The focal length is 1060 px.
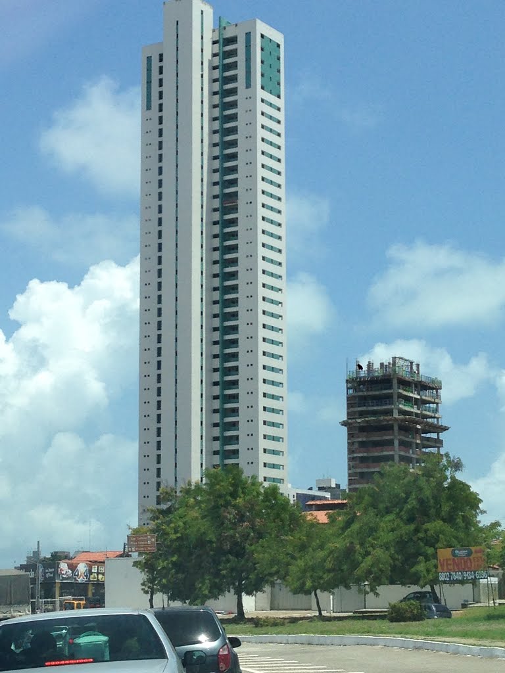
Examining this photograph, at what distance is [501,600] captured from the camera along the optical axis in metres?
75.8

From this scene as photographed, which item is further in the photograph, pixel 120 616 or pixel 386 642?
pixel 386 642

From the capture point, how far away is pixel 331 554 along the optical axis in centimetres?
5534

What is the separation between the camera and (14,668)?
830 cm

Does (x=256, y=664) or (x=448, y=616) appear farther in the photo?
(x=448, y=616)

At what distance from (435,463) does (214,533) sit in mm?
17837

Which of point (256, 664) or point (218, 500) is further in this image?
point (218, 500)

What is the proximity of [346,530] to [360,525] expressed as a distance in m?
2.25

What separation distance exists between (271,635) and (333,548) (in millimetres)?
11954

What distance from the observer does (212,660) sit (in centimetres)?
1477

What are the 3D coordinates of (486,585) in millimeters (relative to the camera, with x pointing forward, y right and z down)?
(71562, 15820, 16843)

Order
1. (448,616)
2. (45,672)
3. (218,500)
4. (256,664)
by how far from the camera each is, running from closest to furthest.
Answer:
(45,672) < (256,664) < (448,616) < (218,500)

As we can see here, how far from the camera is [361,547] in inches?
2114

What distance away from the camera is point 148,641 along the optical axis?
28.0 ft

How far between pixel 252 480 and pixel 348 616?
1382 centimetres

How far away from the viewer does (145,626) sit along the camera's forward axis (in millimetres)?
8742

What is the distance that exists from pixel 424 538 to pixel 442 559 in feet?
10.0

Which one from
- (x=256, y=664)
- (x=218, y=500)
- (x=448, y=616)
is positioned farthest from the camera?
(x=218, y=500)

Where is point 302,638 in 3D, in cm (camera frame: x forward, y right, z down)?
(4012, 191, 1147)

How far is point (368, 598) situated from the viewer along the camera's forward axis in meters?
74.9

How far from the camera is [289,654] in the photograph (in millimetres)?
33438

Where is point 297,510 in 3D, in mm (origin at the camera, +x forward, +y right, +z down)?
(69562, 2963, 11441)

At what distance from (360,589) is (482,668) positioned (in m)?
32.7
